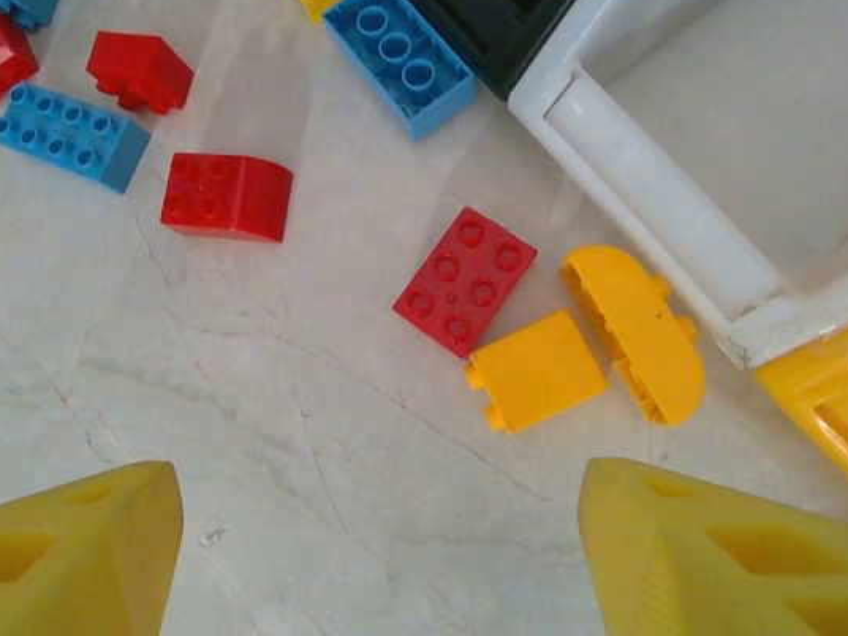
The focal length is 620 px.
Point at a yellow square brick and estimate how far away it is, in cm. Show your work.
Position in the image: (538, 371)
Edges: (488, 397), (588, 346)
Size in pixels = sqrt((588 - 488)^2 + (397 - 346)^2) = 112 px
Actual size: about 3.9 cm
Distance = focal length * actual size / size in pixels = 620 * 3.9 / 112 = 21.6 cm
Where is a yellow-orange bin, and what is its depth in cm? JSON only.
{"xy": [836, 391], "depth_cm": 17.7}
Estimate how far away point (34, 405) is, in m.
0.269
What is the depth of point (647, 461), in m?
0.218
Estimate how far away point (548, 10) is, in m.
0.207
